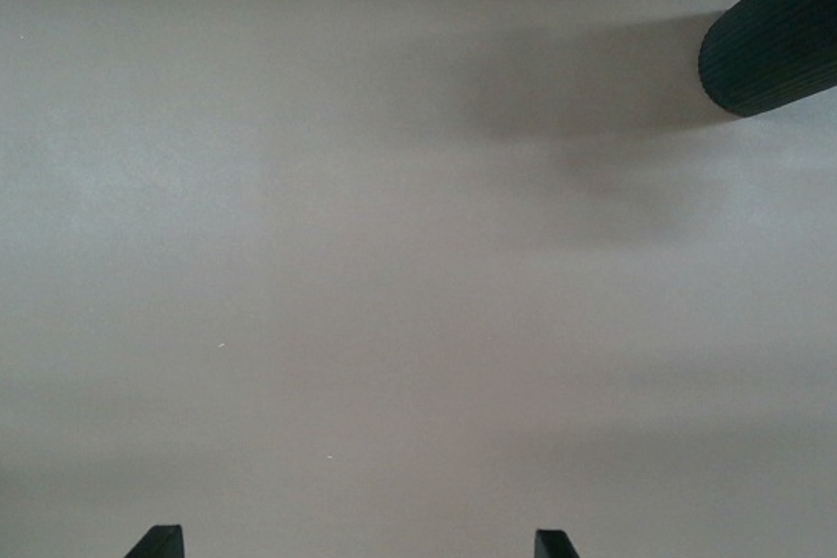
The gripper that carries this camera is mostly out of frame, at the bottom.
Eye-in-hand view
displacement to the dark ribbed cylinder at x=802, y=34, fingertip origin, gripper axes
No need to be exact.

28 cm to the right, 23 cm up and 25 cm forward

